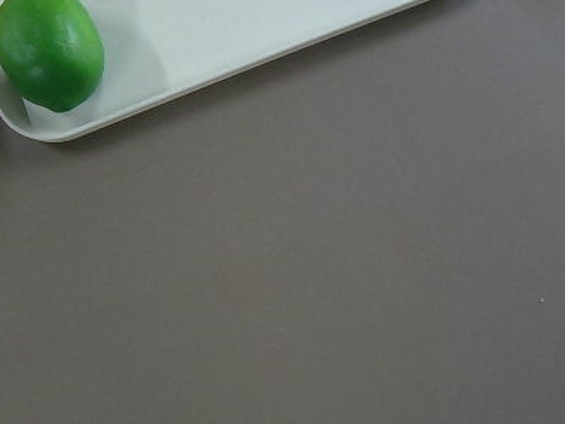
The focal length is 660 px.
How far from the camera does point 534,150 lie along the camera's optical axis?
0.362 metres

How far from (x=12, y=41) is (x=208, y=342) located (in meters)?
0.184

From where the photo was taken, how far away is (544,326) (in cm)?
33.8

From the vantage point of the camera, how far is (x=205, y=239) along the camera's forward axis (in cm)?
36.6

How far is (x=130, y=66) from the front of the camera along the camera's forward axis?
1.288 ft

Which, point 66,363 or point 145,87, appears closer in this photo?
point 66,363

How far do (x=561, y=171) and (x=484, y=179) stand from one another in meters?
0.043

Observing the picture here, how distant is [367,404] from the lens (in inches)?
13.26

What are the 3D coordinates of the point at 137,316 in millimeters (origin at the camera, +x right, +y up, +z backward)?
(-78, -56, -359)

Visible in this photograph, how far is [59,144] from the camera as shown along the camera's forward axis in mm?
387

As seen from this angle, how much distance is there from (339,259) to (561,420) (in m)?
0.142

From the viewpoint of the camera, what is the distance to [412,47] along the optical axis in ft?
1.257

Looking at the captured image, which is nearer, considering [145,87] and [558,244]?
[558,244]

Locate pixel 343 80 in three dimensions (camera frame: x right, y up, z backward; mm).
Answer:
(35, 75, -382)

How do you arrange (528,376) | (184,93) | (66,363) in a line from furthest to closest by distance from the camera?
1. (184,93)
2. (66,363)
3. (528,376)

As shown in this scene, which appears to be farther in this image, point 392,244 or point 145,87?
point 145,87

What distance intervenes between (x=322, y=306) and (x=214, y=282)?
6.0 cm

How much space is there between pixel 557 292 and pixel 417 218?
84mm

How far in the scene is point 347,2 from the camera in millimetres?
391

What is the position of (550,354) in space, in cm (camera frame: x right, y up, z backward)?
(14.0, -7.5, -33.4)

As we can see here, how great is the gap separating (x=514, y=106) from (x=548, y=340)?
13.2 centimetres

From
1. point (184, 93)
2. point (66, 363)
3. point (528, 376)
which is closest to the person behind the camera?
point (528, 376)

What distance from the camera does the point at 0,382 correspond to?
35.7 cm
